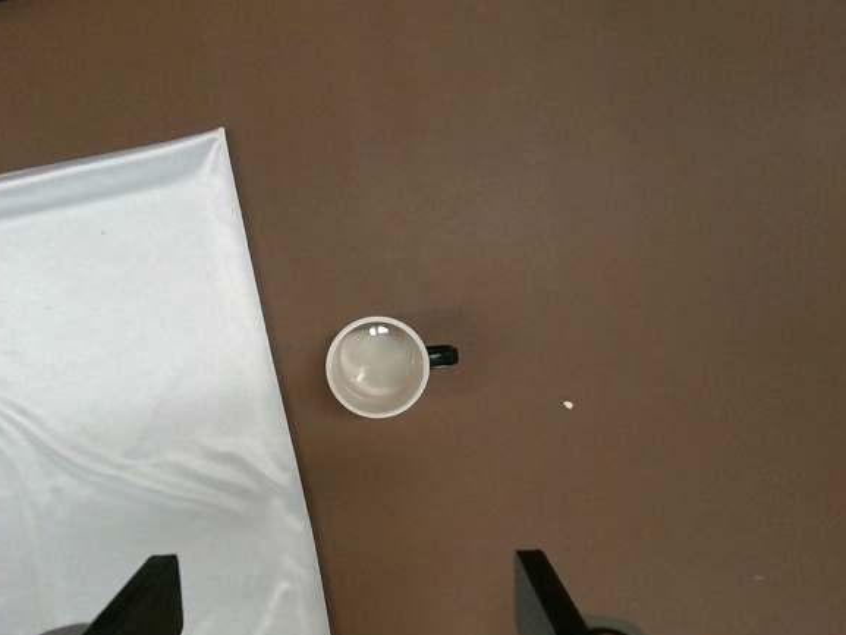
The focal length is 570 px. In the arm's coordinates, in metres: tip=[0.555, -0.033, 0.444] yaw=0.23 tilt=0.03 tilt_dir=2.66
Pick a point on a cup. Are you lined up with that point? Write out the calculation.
Cup: pixel (377, 367)
Spot straight below the gripper: (382, 371)
Offset right in the picture ≈ -0.006 m
Offset up in the picture ≈ 0.005 m
Picture right, in the arm's axes = (cos(yaw), sin(yaw)) = (cos(0.23), sin(0.23)) = (0.974, 0.228)
Picture up, in the arm's axes = (-sin(yaw), cos(yaw)) = (-0.228, 0.974)
Move = offset right * picture right + offset up * picture up = -0.006 * (0.974, 0.228) + 0.005 * (-0.228, 0.974) = (-0.007, 0.004) m
Goal = tip + move = (0.555, -0.033) + (-0.007, 0.004) = (0.548, -0.029) m
Length of the move = sqrt((-0.007)^2 + 0.004^2) = 0.008 m
Lined up (within 0.02 m)? 0.008 < 0.02, so yes
